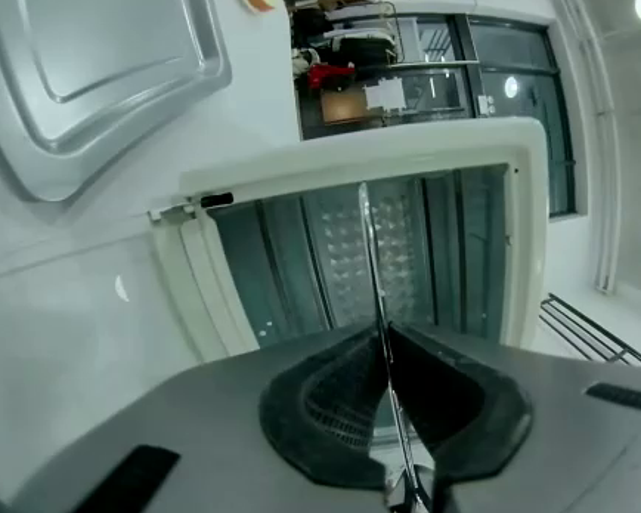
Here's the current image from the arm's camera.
Give me the difference in range between the point at 578,340 and the point at 494,352, the first being farther. I need it in m. -> It's 1.60 meters farther away.
Estimate how far from the lens the point at 405,85 is. I need it in m. -> It's roughly 2.30 meters from the lens.
From the camera's point of view, which is nearer: the point at 358,333 or the point at 367,67? -> The point at 358,333 is closer to the camera.
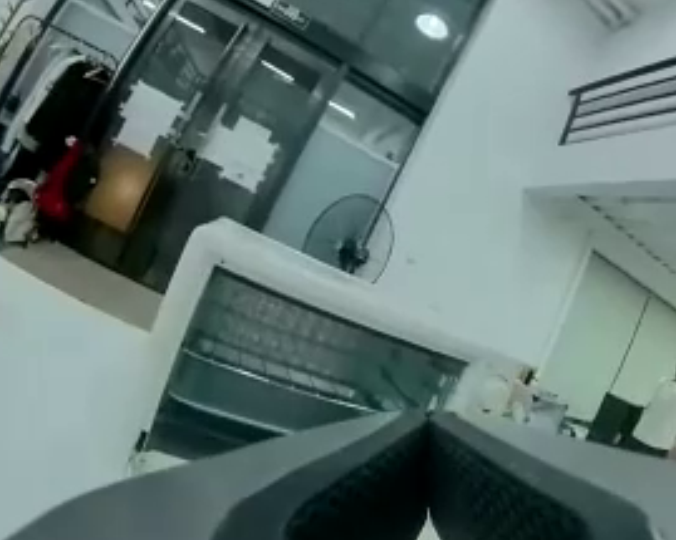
Estimate how far from the lens the point at 604,320 is. I need it in m. -> It's roughly 3.75 meters from the lens.
From the camera's point of view, which is nearer: the point at 252,270 or the point at 152,174? -> The point at 252,270 is closer to the camera.
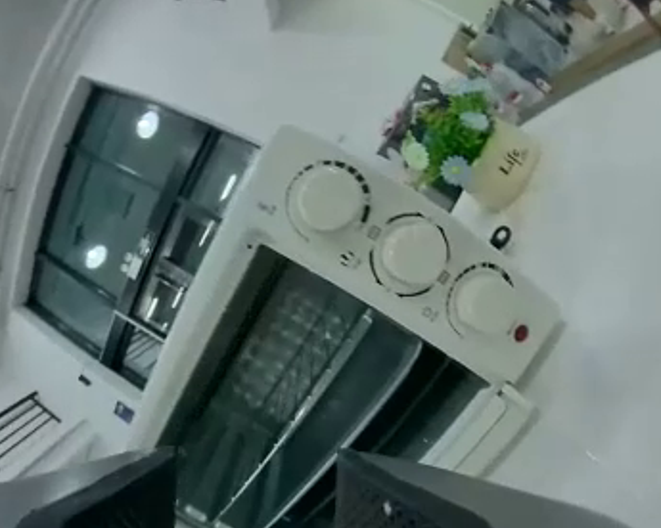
Estimate how far from the lens the point at 284,515 is. I need it in m. -> It's roughly 0.25 meters from the lens.
From the camera's point of view, which is nearer: the point at 161,421 or the point at 330,96? -> The point at 161,421 is closer to the camera.
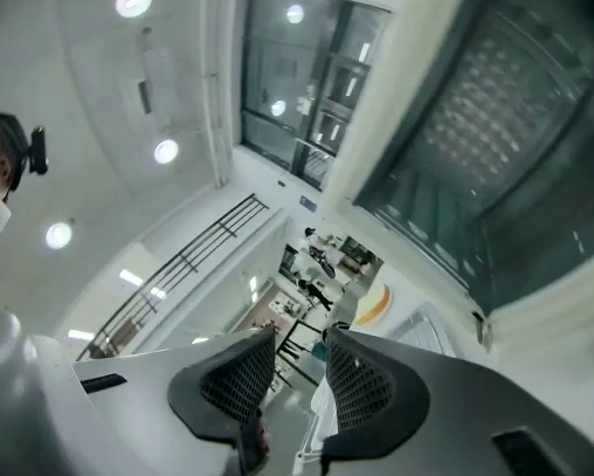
Estimate how far from the lens the point at 396,183 is. I need it in m. -> It's roughly 0.18 meters from the lens.
From the camera's point of view, which is nearer: the point at 185,328 or the point at 271,223? -> The point at 185,328 is closer to the camera.
